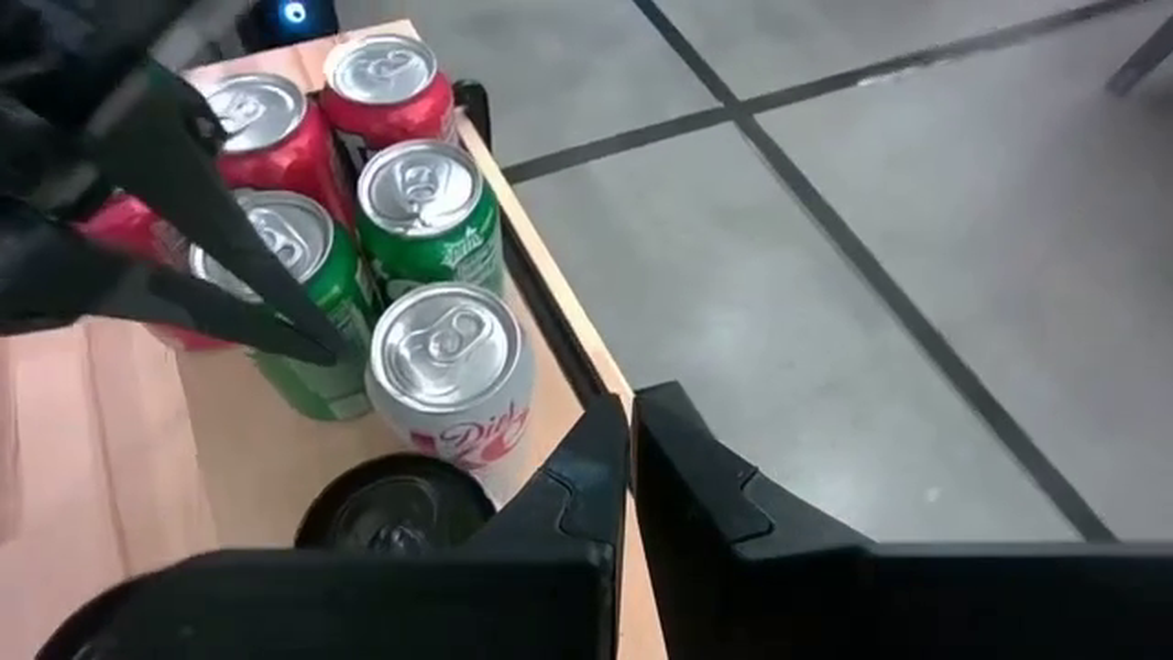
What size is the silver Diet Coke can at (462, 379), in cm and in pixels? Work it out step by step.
True size ≈ 7.1 cm
Opposite edges: (390, 308), (521, 438)
Size in the image = √((521 − 390)² + (438 − 308)²) = 185 px
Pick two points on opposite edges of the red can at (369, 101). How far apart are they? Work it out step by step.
True size ≈ 6.1 cm
Opposite edges: (327, 115), (446, 78)
Size in the image = √((446 − 327)² + (115 − 78)²) = 125 px
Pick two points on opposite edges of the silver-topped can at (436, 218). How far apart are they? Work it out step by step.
True size ≈ 5.9 cm
Opposite edges: (357, 224), (496, 214)
Size in the image = √((496 − 357)² + (224 − 214)²) = 139 px
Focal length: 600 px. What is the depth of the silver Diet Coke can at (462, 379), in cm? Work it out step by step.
Distance = focal length × true size ÷ size in the image = 600 × 7.1 ÷ 185 = 23.0 cm
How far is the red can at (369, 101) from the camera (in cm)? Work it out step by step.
Distance = focal length × true size ÷ size in the image = 600 × 6.1 ÷ 125 = 29.3 cm
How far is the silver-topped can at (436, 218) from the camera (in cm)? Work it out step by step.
Distance = focal length × true size ÷ size in the image = 600 × 5.9 ÷ 139 = 25.5 cm
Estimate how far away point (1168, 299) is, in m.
1.641
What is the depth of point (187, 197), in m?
0.151
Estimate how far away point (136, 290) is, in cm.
15.0
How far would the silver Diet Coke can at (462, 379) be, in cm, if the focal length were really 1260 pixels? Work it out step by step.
Distance = focal length × true size ÷ size in the image = 1260 × 7.1 ÷ 185 = 48.4 cm
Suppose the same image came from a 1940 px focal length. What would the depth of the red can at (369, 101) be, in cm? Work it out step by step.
Distance = focal length × true size ÷ size in the image = 1940 × 6.1 ÷ 125 = 94.7 cm
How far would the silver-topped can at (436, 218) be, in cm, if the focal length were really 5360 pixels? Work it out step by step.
Distance = focal length × true size ÷ size in the image = 5360 × 5.9 ÷ 139 = 227.5 cm
